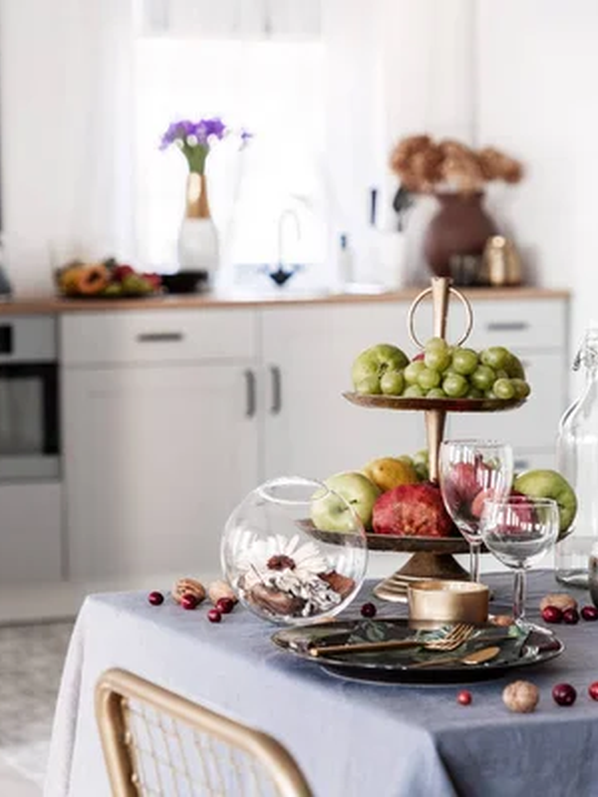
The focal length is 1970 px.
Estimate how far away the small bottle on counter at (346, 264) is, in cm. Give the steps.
Endpoints: (344, 231), (347, 288)
Real size ≈ 18.3 cm
Size in pixels = √((347 − 344)² + (288 − 231)²) = 57 px
Depth = focal length × real size / size in pixels = 1970 × 18.3 / 57 = 632.5 cm
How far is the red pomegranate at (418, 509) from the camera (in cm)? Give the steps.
Endpoints: (371, 527), (455, 527)
Real size ≈ 8.9 cm
Size in pixels = 455 − 371 = 84 px
Depth = focal length × real size / size in pixels = 1970 × 8.9 / 84 = 208.7 cm
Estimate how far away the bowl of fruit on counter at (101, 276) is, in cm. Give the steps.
Endpoints: (54, 278), (159, 278)
Real size ≈ 30.5 cm
Size in pixels = 159 − 54 = 105 px
Depth = focal length × real size / size in pixels = 1970 × 30.5 / 105 = 572.2 cm
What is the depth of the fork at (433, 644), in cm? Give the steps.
Endpoints: (309, 655), (475, 630)
Real size ≈ 15.1 cm
Size in pixels = √((475 − 309)² + (655 − 630)²) = 168 px
Depth = focal length × real size / size in pixels = 1970 × 15.1 / 168 = 177.1 cm
